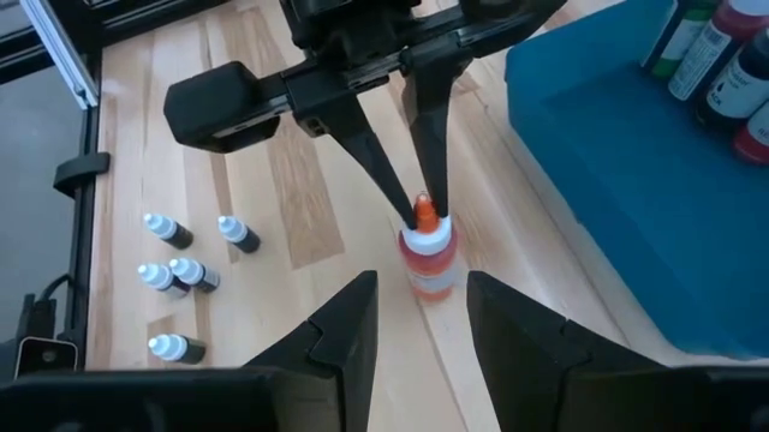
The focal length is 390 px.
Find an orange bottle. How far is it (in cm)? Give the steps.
Pixel: (428, 241)
Edge pixels: (404, 255), (457, 238)
Size in pixels = √((457 − 404)² + (255 − 238)²) = 56 px
Physical size ≈ 3.1 cm
Distance = focal length × physical size / size in pixels = 390 × 3.1 / 56 = 21.6 cm
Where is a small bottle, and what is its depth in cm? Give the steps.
Pixel: (174, 234)
Edge pixels: (145, 214), (190, 244)
Size in pixels = √((190 − 145)² + (244 − 214)²) = 54 px
Physical size ≈ 4.7 cm
Distance = focal length × physical size / size in pixels = 390 × 4.7 / 54 = 33.9 cm
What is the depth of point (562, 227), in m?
0.303
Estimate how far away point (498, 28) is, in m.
0.191
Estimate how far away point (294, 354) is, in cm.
6.2
